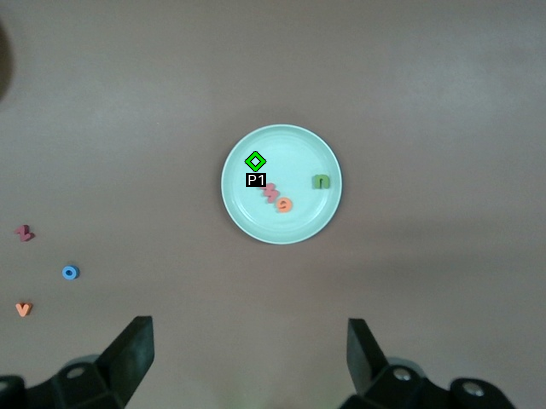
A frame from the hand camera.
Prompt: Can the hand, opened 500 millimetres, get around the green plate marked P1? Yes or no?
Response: yes

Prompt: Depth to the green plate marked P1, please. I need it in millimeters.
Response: Approximately 555 millimetres.

